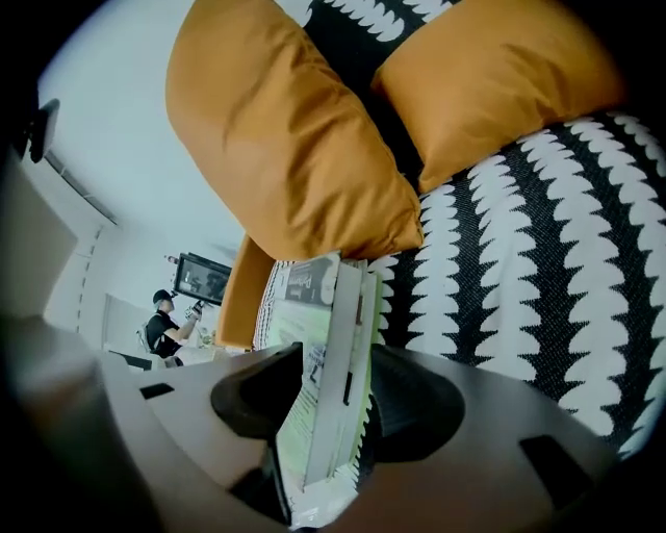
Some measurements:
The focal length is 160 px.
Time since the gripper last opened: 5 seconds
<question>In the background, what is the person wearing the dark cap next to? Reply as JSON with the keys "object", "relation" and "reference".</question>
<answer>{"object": "person in dark cap", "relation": "next to", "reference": "dark-framed screen"}</answer>
<question>Which object, the surface at column 231, row 204 or the spot near column 328, row 344, has more distance to the camera?</question>
<answer>The surface at column 231, row 204.</answer>
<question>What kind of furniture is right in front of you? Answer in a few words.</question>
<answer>A sofa or bed</answer>
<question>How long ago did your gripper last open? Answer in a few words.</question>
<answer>5 seconds ago</answer>
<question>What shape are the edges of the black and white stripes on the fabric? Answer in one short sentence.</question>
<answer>The stripes have scalloped, jagged edges, like rows of teeth.</answer>
